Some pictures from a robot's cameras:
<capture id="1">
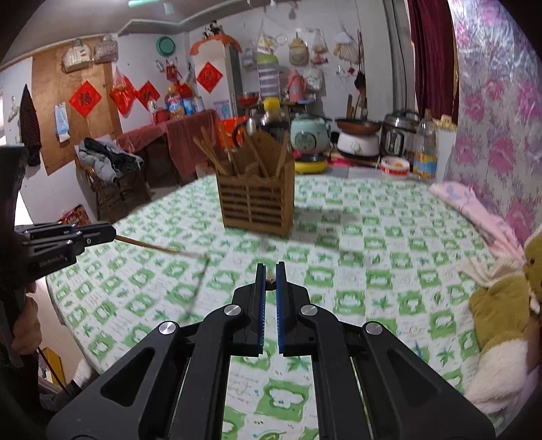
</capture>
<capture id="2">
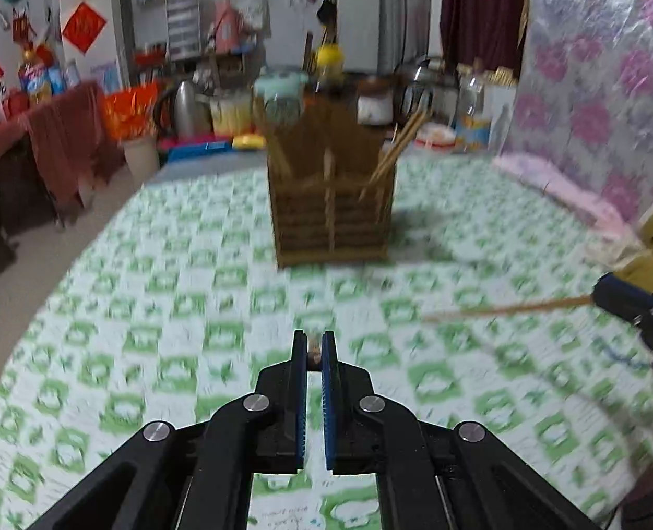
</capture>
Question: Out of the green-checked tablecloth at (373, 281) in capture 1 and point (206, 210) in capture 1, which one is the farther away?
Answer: Point (206, 210) in capture 1

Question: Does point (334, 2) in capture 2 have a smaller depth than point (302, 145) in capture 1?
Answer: No

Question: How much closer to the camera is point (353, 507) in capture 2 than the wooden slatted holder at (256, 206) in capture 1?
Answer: 9.0 inches

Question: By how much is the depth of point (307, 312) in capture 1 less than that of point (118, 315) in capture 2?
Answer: 9.7 inches

